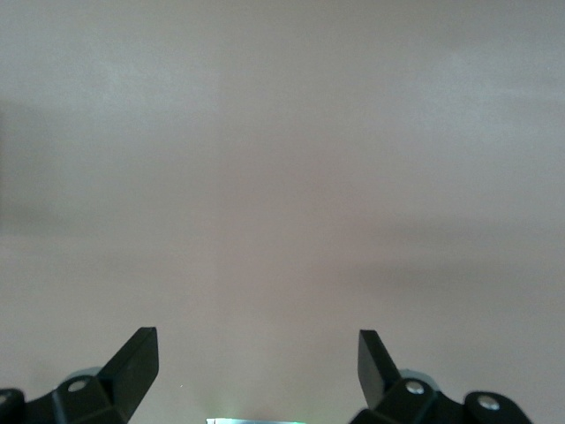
How far from the camera would you say the point at <146, 257> is in inches? Reply in plain English.
=> Looks like 23.2 inches.
Estimate the distance between the camera and the point at <96, 51>. (in inches) Reply in plain English.
=> Roughly 20.5 inches from the viewpoint.
Checking: how far is the point at <423, 78> from my camera right now in inches? Reply in plain English.
=> Around 20.7 inches.
